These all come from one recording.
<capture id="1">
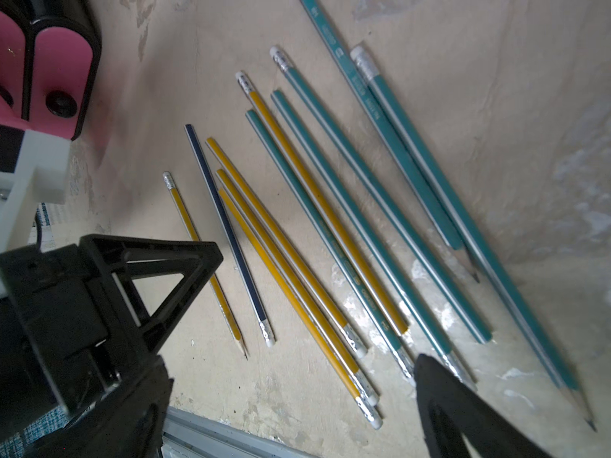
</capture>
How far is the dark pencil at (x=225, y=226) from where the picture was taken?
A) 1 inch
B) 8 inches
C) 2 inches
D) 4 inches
B
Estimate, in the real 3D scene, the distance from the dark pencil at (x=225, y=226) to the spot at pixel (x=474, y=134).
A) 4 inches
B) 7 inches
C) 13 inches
B
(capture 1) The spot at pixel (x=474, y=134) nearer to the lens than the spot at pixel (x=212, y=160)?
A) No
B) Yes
B
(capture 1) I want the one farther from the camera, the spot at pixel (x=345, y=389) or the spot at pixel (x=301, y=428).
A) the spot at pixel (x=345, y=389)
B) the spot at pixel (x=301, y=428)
B
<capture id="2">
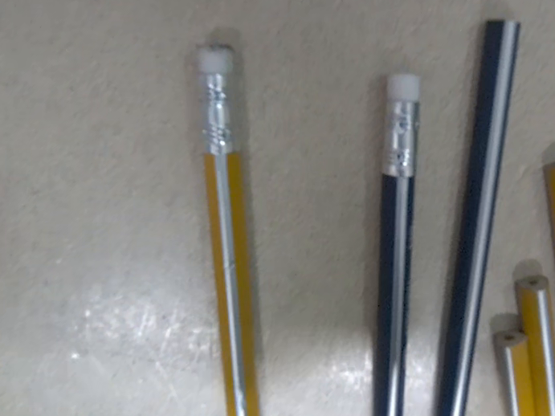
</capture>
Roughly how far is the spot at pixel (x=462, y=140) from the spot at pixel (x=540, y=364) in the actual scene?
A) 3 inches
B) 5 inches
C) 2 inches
C
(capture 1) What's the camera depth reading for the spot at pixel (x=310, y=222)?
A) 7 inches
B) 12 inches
A
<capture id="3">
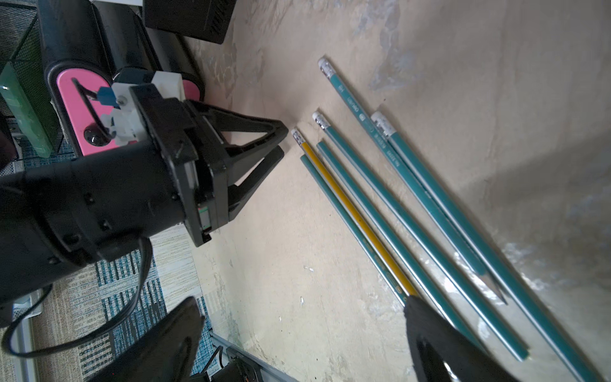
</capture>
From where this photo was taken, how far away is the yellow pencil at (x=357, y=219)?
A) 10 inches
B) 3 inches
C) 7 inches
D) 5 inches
C
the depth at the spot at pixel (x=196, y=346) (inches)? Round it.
4 inches
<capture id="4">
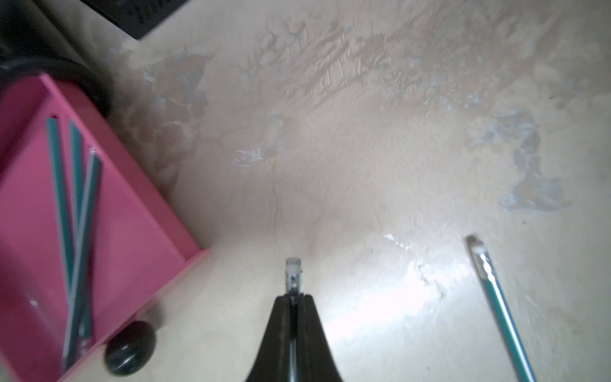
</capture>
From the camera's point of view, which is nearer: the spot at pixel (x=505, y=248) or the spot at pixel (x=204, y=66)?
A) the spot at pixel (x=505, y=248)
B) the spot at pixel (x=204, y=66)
A
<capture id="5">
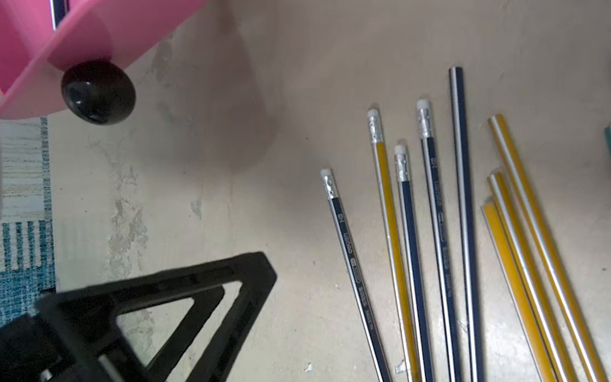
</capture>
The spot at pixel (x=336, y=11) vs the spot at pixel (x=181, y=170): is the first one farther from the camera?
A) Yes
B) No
B
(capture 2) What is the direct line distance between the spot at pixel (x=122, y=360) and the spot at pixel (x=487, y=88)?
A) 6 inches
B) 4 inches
B
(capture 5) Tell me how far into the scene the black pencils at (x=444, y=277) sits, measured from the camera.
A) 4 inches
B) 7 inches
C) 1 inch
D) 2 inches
B
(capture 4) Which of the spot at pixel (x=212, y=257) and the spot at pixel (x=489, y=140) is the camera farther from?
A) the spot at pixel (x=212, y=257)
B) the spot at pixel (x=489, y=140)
A
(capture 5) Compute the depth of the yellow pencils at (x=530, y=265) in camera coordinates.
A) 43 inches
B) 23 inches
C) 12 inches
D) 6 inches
D
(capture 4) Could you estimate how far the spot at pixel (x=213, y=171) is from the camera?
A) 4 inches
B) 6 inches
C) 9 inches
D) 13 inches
B
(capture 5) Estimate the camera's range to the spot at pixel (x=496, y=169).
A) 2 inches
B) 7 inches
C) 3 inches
B
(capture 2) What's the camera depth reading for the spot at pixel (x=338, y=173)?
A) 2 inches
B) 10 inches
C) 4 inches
C
